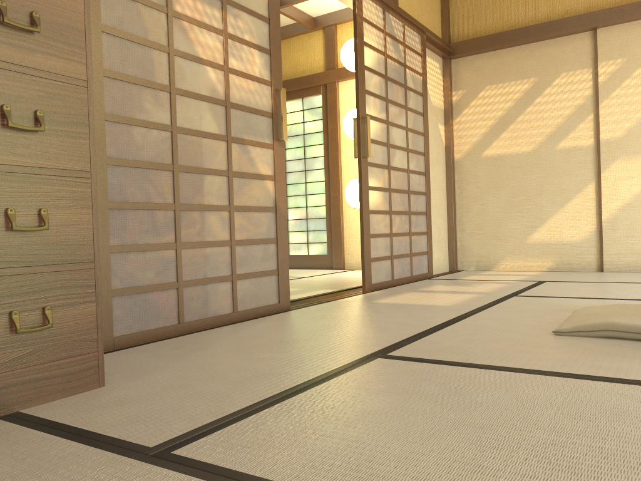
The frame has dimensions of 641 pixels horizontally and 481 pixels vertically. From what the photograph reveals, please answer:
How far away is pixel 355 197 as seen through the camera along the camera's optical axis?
18.4 feet

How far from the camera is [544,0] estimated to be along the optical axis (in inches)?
209

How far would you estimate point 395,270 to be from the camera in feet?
14.9

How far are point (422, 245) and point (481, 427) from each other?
3843mm

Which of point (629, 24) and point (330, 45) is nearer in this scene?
point (629, 24)

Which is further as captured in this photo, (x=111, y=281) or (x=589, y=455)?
(x=111, y=281)

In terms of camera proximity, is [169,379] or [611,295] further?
[611,295]

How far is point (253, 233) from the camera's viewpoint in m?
3.04

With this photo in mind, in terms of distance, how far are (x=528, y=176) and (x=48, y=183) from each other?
4.85m

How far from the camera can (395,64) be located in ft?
15.1

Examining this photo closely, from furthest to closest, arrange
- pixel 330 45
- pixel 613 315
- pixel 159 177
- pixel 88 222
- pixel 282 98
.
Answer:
pixel 330 45 → pixel 282 98 → pixel 159 177 → pixel 613 315 → pixel 88 222

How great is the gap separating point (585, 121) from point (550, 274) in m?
1.49

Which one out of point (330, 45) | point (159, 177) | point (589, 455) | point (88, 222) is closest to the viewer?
point (589, 455)

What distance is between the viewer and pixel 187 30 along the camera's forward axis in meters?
2.66

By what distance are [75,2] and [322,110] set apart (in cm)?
524

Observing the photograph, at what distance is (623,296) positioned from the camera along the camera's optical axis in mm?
3321

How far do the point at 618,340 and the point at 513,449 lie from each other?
1.24 metres

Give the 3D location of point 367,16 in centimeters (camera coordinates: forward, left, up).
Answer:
(422, -36, 170)

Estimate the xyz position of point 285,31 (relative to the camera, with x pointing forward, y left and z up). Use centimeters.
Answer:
(690, 44, 260)

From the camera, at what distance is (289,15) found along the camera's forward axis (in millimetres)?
6247

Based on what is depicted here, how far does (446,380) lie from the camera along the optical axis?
5.32 ft

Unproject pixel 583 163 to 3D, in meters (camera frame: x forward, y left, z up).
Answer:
(5.20, -2.46, 0.72)

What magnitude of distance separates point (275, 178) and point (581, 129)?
3428 mm
